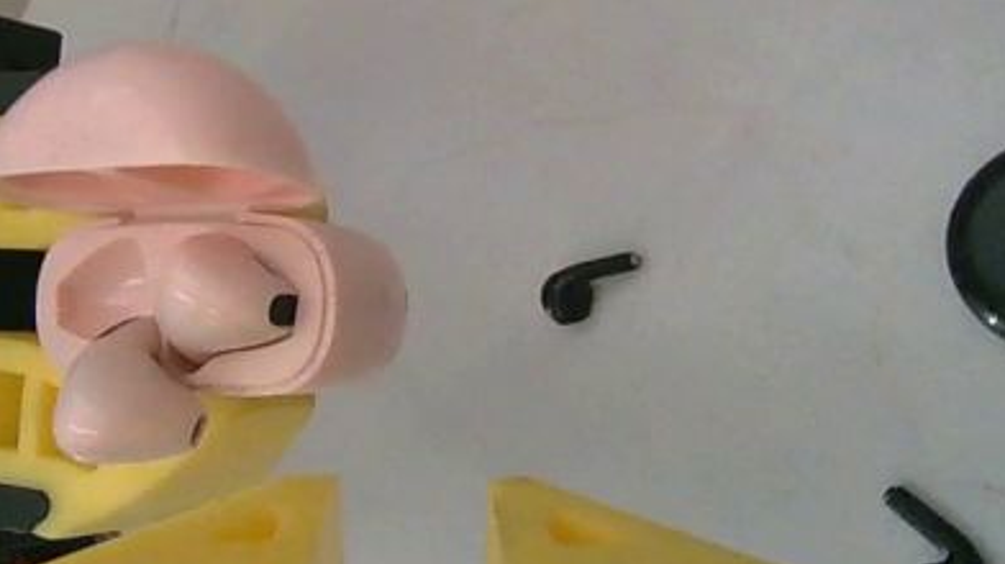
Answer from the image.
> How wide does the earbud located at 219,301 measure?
0.6 inches.
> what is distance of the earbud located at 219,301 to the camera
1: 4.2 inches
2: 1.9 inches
1
